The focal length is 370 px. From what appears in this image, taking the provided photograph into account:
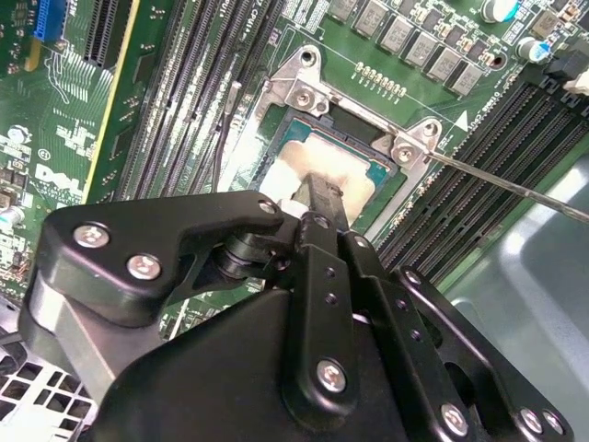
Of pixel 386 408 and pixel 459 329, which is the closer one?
pixel 386 408

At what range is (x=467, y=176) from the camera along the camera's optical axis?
0.156 m

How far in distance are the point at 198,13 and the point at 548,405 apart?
6.18 inches

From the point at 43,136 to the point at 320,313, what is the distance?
0.483ft

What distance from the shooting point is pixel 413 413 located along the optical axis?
6.7 centimetres

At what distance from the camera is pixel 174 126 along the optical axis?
14.8 cm

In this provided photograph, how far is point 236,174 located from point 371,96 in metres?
0.064

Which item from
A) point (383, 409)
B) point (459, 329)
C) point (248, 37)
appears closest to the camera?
point (383, 409)

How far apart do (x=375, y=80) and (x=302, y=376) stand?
0.115m

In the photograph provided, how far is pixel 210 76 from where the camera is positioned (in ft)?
0.453

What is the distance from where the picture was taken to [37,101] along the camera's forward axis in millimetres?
146

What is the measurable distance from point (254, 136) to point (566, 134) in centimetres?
12.6

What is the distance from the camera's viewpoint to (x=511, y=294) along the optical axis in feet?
0.518

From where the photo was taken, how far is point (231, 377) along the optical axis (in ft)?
0.198

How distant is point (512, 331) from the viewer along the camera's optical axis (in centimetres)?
15.0

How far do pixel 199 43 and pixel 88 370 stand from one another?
11.4 centimetres

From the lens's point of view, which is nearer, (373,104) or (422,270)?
(373,104)

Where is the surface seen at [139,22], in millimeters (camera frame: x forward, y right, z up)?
(105, -45, 57)

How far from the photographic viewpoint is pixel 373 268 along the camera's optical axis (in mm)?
115

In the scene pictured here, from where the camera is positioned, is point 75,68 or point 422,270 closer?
point 75,68

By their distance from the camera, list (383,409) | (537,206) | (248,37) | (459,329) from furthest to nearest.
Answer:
(537,206) → (248,37) → (459,329) → (383,409)

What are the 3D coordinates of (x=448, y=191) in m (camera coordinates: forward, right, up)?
(0.161, 0.069, 0.012)

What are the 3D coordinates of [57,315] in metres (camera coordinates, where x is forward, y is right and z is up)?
(0.066, -0.043, -0.018)
